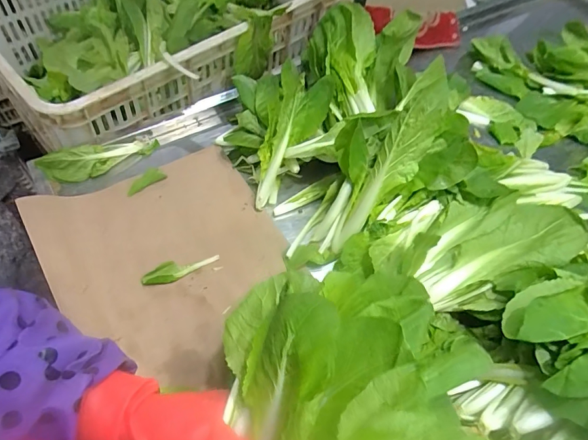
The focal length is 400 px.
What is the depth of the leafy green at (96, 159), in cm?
56.5
